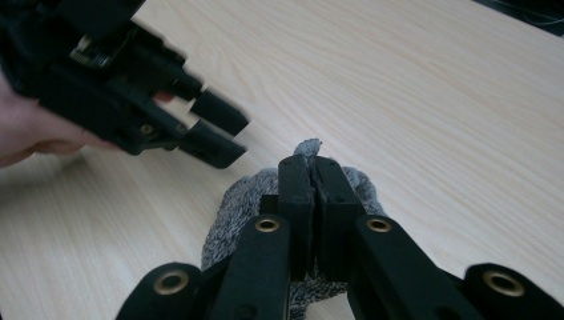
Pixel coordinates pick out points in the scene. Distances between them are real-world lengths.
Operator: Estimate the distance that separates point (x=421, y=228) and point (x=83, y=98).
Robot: 9 inches.
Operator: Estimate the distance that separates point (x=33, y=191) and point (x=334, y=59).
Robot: 12 inches.
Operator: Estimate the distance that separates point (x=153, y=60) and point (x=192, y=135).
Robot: 2 inches.
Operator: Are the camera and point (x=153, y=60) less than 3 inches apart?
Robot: No.
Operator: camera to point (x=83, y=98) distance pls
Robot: 6 inches.
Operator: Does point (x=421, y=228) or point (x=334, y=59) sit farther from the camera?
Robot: Point (x=334, y=59).
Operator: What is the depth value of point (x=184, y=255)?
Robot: 8 inches.
